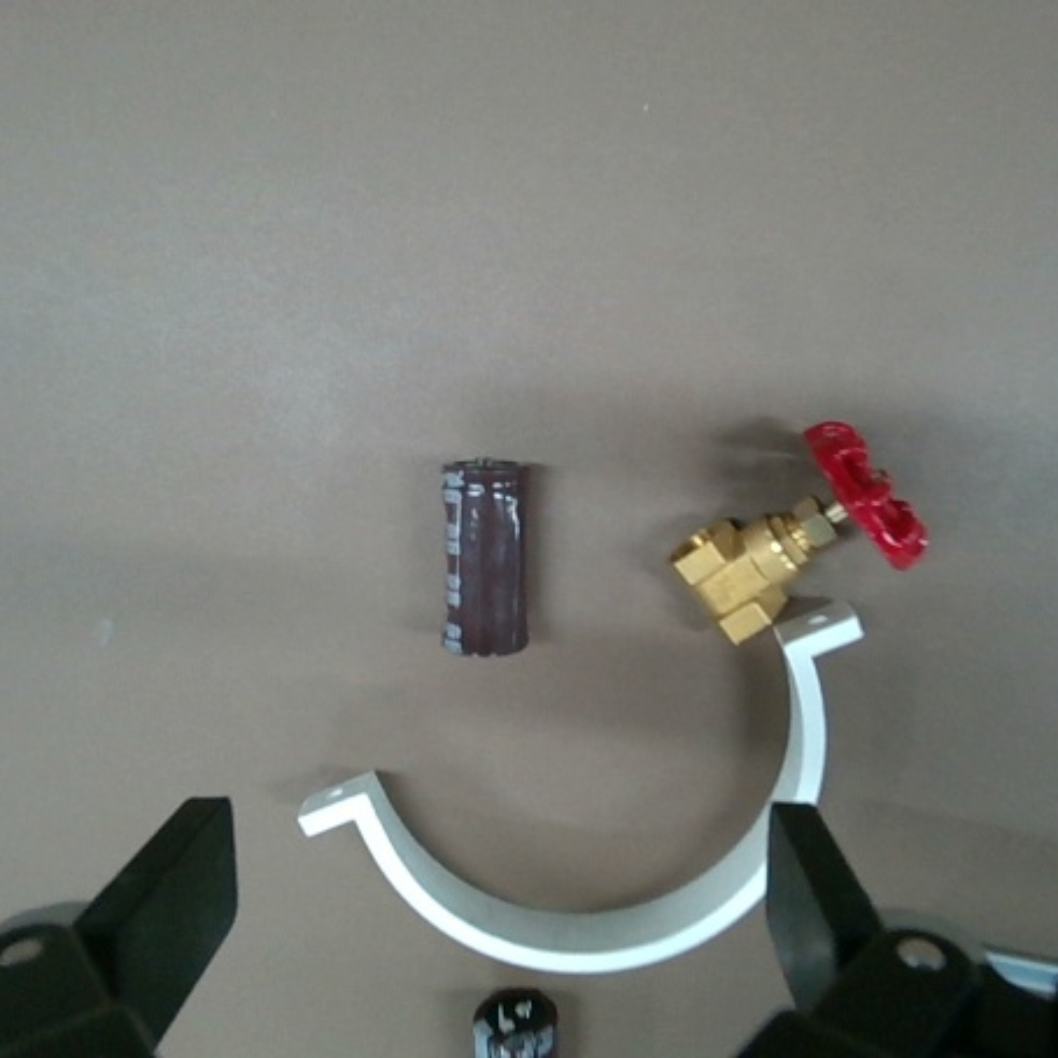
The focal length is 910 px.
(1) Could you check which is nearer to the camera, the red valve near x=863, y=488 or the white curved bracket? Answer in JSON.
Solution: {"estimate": "red valve"}
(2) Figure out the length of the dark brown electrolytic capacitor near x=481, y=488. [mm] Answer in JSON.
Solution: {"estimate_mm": 63}
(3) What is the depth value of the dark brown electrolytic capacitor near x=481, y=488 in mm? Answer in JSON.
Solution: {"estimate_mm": 285}
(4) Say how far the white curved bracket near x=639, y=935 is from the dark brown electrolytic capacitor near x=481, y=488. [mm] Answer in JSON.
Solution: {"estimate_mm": 165}
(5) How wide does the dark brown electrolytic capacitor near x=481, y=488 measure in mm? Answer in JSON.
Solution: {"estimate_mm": 24}
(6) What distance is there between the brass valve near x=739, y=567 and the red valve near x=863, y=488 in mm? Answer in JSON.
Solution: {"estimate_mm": 46}
